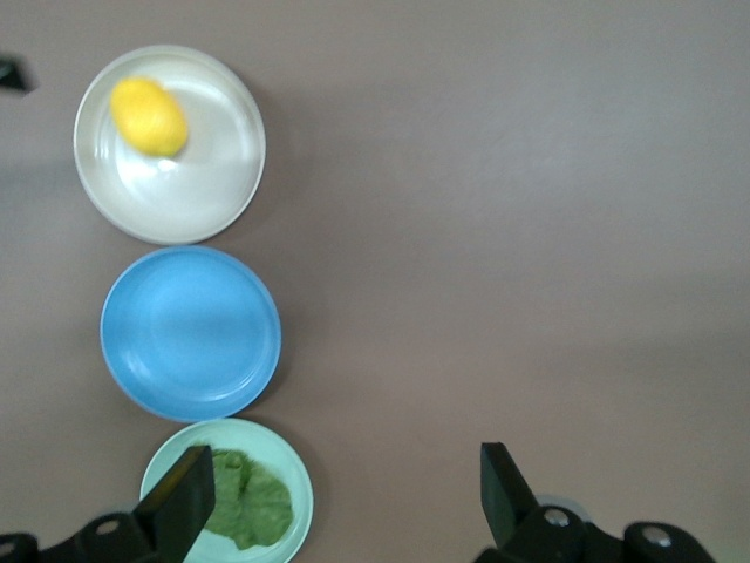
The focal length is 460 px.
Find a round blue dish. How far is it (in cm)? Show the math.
Pixel: (191, 327)
Edges: (101, 334), (280, 334)
Size in the image = 280 - 101 = 179 px
True size ≈ 19.4 cm
Distance = focal length × true size / size in the image = 460 × 19.4 / 179 = 49.9 cm
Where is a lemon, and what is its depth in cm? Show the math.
Pixel: (147, 114)
Edges: (125, 139), (170, 95)
Size in the image = √((170 - 125)² + (139 - 95)²) = 63 px
True size ≈ 6.1 cm
Distance = focal length × true size / size in the image = 460 × 6.1 / 63 = 44.5 cm
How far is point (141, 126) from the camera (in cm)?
42.9
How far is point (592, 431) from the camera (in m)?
0.528
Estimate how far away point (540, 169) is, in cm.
48.6
